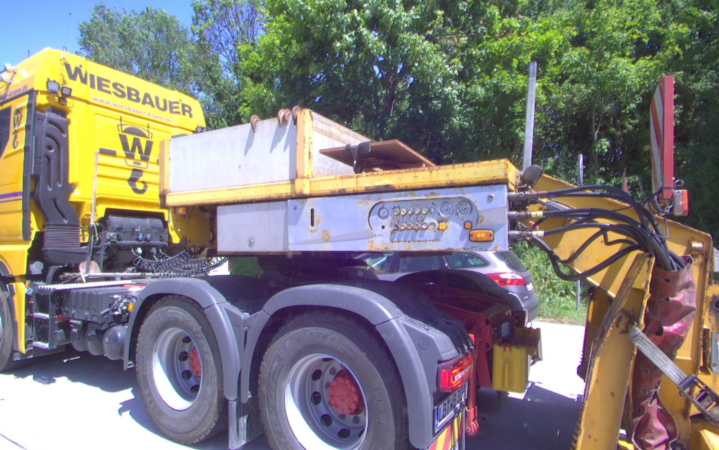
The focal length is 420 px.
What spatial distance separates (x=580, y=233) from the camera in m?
1.91

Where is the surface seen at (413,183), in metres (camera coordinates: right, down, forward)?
(0.27, -0.20, 2.12)

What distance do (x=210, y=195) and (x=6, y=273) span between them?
3475mm

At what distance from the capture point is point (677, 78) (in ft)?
5.47

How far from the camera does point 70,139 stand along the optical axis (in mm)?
4771

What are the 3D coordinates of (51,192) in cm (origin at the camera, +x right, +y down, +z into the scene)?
(-342, -34, 454)

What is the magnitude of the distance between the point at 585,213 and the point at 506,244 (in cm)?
47

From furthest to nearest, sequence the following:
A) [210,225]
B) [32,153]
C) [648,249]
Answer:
[32,153]
[210,225]
[648,249]

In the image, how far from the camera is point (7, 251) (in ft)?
14.9

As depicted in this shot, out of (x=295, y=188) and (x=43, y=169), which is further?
(x=43, y=169)

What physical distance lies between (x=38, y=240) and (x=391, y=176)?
4.67 metres

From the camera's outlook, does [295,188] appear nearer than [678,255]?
No

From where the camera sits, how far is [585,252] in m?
2.25

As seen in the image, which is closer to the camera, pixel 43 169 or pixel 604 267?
pixel 604 267

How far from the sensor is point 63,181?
4.71m

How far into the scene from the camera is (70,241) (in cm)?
471

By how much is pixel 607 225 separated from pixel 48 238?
17.3 feet

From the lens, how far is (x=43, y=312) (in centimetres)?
432

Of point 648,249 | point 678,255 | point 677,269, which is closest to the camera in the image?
point 677,269

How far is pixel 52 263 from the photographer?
4562mm

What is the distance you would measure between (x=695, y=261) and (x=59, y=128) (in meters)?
5.79

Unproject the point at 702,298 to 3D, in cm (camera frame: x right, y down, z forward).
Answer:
(145, 30, 181)

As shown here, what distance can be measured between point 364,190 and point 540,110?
1080 millimetres
